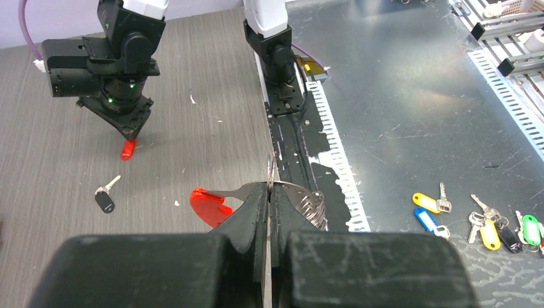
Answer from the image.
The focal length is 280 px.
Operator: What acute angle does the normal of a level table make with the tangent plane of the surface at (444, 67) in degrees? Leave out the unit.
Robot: 90
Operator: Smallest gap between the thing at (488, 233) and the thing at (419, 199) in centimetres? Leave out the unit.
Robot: 6.2
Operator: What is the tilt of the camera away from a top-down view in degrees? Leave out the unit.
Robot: 27
